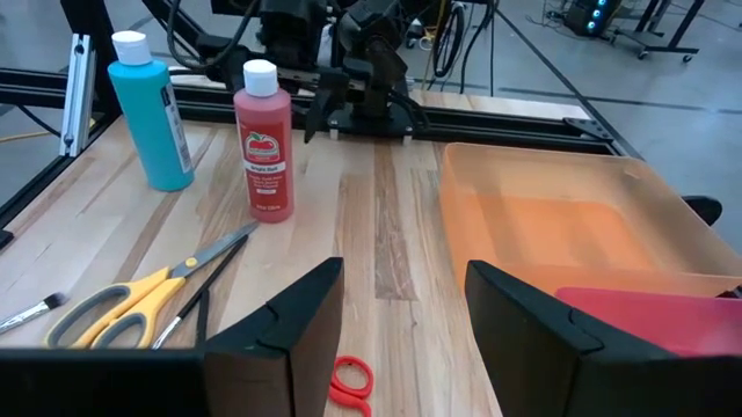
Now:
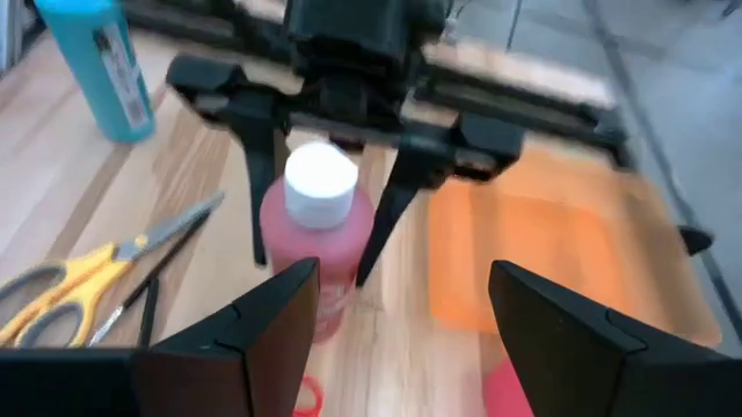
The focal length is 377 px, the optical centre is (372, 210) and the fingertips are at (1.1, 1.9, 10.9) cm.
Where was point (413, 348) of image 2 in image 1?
[452, 329]
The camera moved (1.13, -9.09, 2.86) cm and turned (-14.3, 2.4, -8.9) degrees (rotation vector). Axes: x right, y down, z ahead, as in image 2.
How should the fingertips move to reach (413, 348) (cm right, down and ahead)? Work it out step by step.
Match in image 1: (452, 329)
Lens distortion: small
With the camera's turn undone = (452, 329) rotated by (14.3, -2.4, 8.9) degrees = (421, 240)
Parallax in y = 240 - 348 = -108 px
Pixels from centre = 240 - 210 = 30 px
Depth = (focal length × move down - pixels from centre × move ahead) / parallax = (377 × (-9.09) - 30 × 2.86) / (-108) = (-3426.93 - 85.8) / (-108) = -3512.73 / (-108) = 32.5 cm
Right of the camera = (x - centre x) × depth / focal length = (413 - 372) × 32.5 / 377 = 3.5 cm
Down from the camera = (y - centre y) × depth / focal length = (348 - 210) × 32.5 / 377 = 11.9 cm
From the fingertips = (right, down, depth) - fingertips = (3.5, 11.9, 32.5) - (1.1, 1.9, 10.9) = (2.4, 10.0, 21.6) cm
Would closing now pinch that exact spot? no
